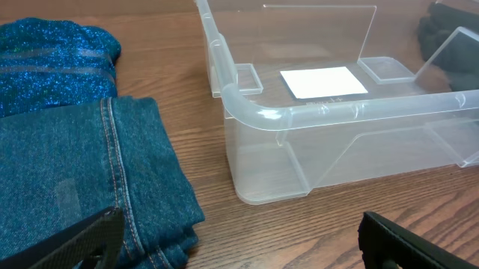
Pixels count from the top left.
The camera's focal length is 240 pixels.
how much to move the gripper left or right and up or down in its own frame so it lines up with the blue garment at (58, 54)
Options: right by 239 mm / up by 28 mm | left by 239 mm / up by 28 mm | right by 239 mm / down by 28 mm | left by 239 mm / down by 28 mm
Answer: left by 239 mm / up by 28 mm
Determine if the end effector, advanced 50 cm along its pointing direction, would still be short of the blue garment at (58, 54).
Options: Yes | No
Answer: No
